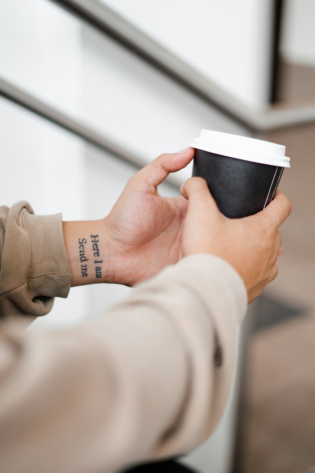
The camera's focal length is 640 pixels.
- the white plastic lid at pixel 242,147 size along longest axis: 9 cm
- the black paper cup at pixel 239,170 - width: 9 cm
- range to the black paper cup at pixel 239,170: 57 cm
